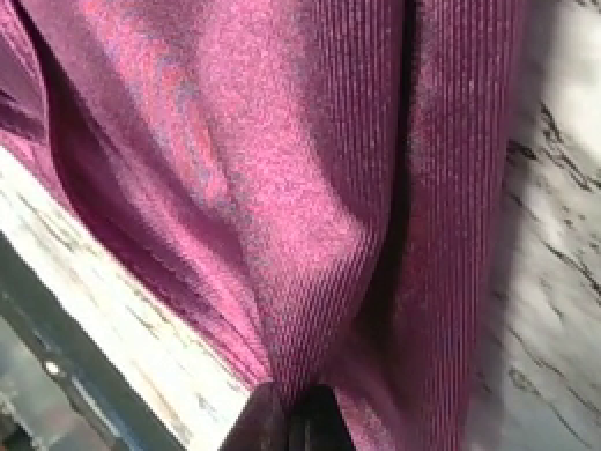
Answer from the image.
[INFO] point column 31, row 294 observed depth: 38.6 centimetres
[INFO] camera range to point column 68, row 429: 57.9 centimetres
[INFO] foreground pick, point column 271, row 54 vs point column 151, row 15: point column 271, row 54
[INFO] point column 537, row 364 observed depth: 10.9 centimetres
[INFO] more distant: point column 512, row 387 or point column 38, row 373: point column 38, row 373
[INFO] point-to-point distance point column 271, row 54–point column 31, row 294: 30.4 centimetres
[INFO] estimated 3D distance, point column 512, row 387 to point column 537, row 364: 1.0 centimetres
